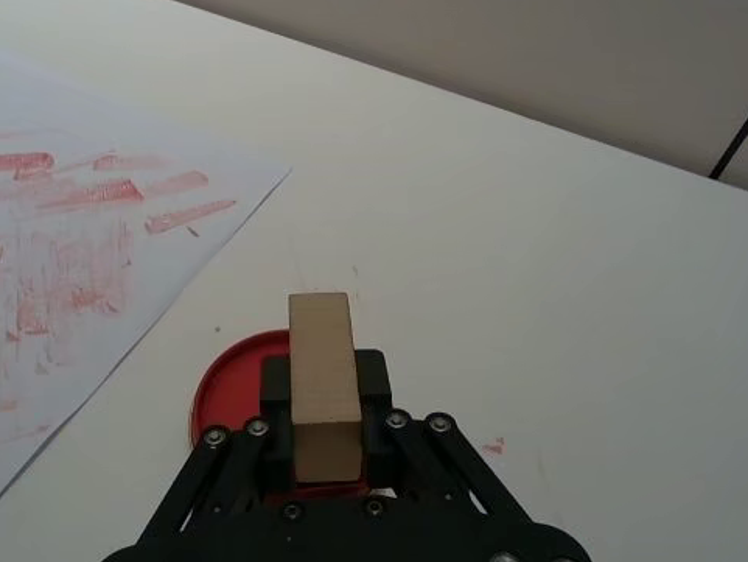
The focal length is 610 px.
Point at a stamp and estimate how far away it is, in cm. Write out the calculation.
Location: (324, 377)
Edge pixels: (320, 294), (328, 485)
Size in pixels = √((328 − 320)² + (485 − 294)²) = 191 px
Physical size ≈ 4.9 cm
Depth = focal length × physical size / size in pixels = 610 × 4.9 / 191 = 15.6 cm
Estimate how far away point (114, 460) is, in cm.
18.2
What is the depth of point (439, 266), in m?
0.259
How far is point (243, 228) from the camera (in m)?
0.263
